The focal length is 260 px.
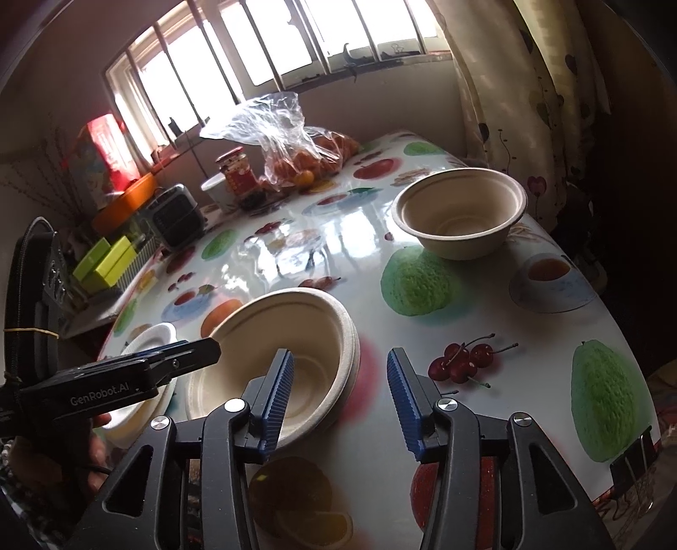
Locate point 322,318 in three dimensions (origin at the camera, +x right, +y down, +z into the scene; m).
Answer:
(-0.010, 0.021, 0.176)

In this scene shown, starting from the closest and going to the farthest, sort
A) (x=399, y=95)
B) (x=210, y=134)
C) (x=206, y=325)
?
(x=206, y=325) < (x=210, y=134) < (x=399, y=95)

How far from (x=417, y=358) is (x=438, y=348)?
17 millimetres

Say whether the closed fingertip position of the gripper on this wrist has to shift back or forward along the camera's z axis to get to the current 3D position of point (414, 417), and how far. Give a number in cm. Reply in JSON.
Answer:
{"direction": "back", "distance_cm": 5.4}

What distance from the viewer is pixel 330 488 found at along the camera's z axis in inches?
5.07

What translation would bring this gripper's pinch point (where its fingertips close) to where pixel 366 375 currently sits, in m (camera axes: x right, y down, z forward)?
(0.020, 0.028, 0.054)

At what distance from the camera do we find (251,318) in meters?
0.198

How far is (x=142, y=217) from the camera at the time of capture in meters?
0.656

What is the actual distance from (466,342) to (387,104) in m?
0.669

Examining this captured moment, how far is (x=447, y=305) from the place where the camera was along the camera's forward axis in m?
0.199

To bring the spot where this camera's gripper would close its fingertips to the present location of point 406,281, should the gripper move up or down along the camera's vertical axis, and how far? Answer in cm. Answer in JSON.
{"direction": "up", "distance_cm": 4.1}

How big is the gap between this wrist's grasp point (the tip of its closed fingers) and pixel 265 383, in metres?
0.048

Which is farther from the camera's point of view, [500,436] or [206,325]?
[206,325]

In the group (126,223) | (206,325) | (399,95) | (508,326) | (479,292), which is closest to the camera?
(508,326)

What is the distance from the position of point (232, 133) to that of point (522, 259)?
600 millimetres

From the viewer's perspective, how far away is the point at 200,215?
1.733ft

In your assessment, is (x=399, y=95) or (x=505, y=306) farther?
(x=399, y=95)

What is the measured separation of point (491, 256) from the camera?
211mm

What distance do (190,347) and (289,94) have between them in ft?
1.868

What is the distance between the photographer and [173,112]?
0.585m

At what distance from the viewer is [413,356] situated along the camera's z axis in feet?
0.593

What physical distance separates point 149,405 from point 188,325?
134 mm

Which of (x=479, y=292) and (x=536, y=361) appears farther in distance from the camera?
(x=479, y=292)

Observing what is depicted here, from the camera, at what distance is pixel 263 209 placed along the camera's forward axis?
1.618 feet

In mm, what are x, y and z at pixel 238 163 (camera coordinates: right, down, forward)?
(-200, -250, 455)

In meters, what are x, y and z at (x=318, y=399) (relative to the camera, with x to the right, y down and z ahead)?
(-0.013, 0.075, 0.164)

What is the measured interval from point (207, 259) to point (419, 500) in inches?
17.77
